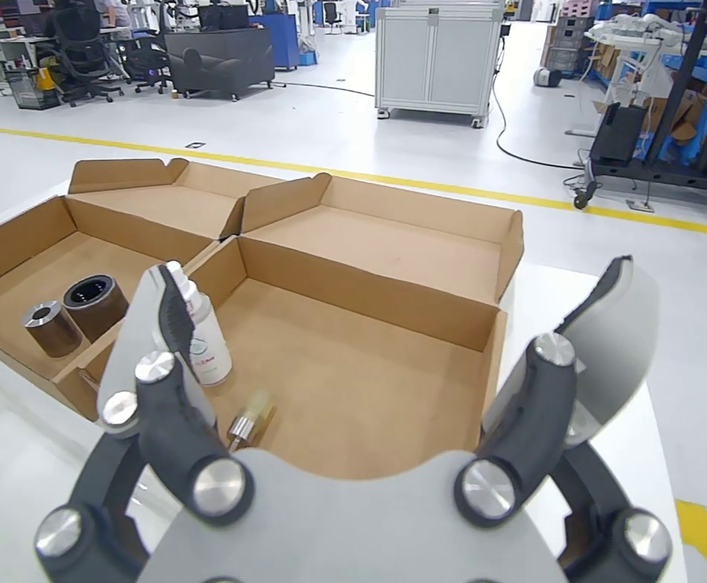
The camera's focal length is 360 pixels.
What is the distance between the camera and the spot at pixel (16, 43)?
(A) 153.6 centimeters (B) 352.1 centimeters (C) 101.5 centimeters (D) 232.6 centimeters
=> (B) 352.1 centimeters
